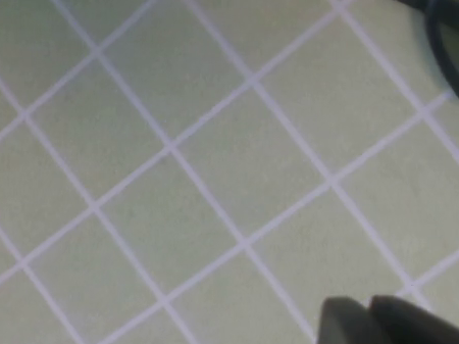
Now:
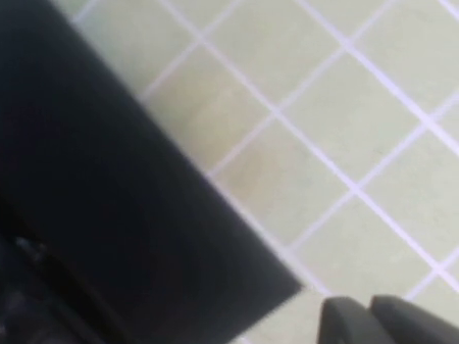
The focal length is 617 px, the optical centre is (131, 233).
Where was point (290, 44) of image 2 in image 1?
out of view
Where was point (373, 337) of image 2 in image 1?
on the gripper
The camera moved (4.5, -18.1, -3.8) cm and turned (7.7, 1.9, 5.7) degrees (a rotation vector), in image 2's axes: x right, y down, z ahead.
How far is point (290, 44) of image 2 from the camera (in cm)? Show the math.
In image 1: out of view, so can't triangulate
Estimated depth ≈ 28.2 cm
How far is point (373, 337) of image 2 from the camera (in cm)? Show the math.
In image 1: it moves with the camera, so can't triangulate
Estimated depth ≈ 9.8 cm
